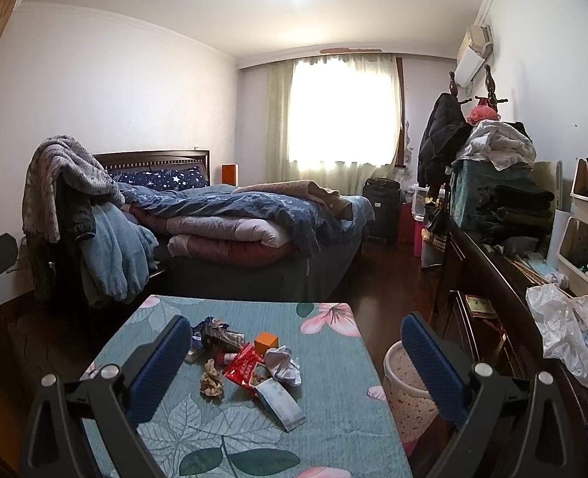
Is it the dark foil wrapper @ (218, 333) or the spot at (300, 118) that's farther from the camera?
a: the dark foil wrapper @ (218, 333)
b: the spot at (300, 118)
b

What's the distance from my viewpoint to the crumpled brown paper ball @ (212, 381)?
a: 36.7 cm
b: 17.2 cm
a

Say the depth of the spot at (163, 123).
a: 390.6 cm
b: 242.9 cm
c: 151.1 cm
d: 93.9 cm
b

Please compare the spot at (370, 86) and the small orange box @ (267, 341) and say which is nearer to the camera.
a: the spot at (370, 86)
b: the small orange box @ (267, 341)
b

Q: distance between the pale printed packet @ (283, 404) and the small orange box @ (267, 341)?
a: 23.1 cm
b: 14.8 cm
b

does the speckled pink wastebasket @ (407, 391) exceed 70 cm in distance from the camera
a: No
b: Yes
a

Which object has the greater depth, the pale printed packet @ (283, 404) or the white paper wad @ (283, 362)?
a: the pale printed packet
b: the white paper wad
b

